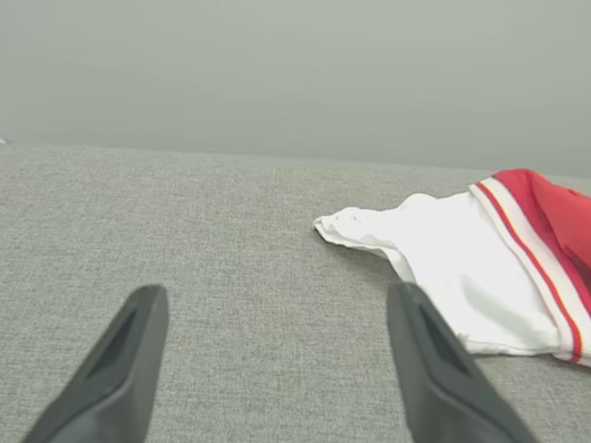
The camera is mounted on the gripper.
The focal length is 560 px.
Q: From where this photo was taken, how far away is point (x=105, y=66)?
A: 61.9 cm
Q: If you measured from the camera, would point (x=462, y=419) or point (x=248, y=113) be closer?
A: Point (x=462, y=419)
Q: ok so point (x=567, y=245) and point (x=74, y=33), which one is further away from the camera in this shot
A: Point (x=74, y=33)
Q: dist point (x=74, y=33) to point (x=493, y=243)?
A: 50.2 cm
Q: For this image, determine the depth of point (x=206, y=428).
A: 20.2 cm
Q: Estimate the distance from the camera to point (x=493, y=243).
A: 31.5 cm
